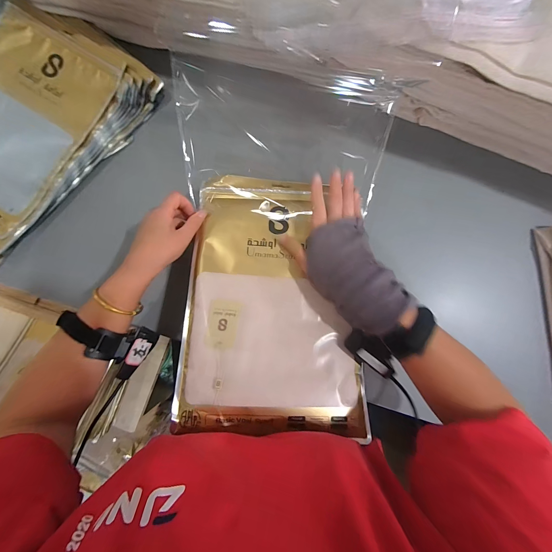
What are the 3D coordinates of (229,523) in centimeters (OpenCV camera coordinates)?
(-3.3, 17.7, 18.9)

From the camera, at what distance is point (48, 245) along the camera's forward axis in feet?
1.511

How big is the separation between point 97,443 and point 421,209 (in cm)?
101.8

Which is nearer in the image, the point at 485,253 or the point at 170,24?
the point at 170,24

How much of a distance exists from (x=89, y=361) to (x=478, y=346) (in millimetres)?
684

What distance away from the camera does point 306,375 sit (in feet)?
1.145

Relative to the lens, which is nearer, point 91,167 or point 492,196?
point 91,167

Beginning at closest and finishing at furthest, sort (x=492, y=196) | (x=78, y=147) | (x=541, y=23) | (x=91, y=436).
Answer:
(x=541, y=23)
(x=78, y=147)
(x=492, y=196)
(x=91, y=436)

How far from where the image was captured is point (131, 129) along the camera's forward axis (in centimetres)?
47.8

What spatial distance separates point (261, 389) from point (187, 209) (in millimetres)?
279

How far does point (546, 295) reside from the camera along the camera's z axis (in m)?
0.449

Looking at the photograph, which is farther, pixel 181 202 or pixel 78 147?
pixel 78 147

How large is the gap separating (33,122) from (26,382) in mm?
477

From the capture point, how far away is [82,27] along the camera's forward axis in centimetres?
47.0

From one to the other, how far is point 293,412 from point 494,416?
20.3 cm

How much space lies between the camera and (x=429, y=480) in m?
0.248

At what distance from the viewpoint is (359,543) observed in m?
0.181

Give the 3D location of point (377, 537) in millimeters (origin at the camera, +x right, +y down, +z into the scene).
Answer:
(71, 182, 184)

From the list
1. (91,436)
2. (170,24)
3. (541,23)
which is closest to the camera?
(541,23)

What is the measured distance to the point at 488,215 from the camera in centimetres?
52.3

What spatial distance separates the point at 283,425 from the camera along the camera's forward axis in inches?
12.65

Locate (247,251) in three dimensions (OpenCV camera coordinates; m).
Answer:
(-0.041, -0.035, 0.384)

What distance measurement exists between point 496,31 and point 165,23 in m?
0.430
